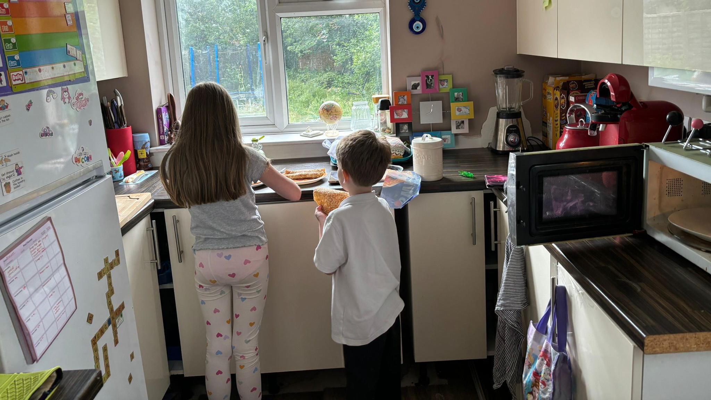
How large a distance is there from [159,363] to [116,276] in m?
0.87

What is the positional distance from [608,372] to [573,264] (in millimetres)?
270

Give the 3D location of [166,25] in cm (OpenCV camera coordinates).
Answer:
(-90, -83, 293)

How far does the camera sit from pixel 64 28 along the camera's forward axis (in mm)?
1293

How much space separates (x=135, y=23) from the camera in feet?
8.88

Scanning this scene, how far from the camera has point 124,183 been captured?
8.14ft

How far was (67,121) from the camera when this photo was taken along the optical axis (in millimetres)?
1283

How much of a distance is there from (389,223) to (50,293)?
97 centimetres

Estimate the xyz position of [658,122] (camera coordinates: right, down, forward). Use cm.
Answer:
(81, -21, 163)

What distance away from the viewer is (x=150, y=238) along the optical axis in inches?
88.0

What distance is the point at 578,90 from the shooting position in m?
2.52

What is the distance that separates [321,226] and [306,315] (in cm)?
50

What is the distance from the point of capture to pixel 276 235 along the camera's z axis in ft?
7.52

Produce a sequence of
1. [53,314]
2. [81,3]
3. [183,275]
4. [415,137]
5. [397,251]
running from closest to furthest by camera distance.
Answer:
[53,314], [81,3], [397,251], [183,275], [415,137]

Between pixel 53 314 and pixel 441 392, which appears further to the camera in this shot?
pixel 441 392

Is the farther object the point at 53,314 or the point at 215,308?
the point at 215,308

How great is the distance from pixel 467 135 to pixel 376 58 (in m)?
0.59

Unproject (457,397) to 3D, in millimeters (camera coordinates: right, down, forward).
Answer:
(390, 757, 2344)

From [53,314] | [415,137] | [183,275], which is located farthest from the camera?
[415,137]

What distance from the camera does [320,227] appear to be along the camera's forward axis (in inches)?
80.7

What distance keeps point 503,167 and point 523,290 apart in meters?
0.66

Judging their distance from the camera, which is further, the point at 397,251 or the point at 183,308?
the point at 183,308

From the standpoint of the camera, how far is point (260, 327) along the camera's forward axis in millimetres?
2395
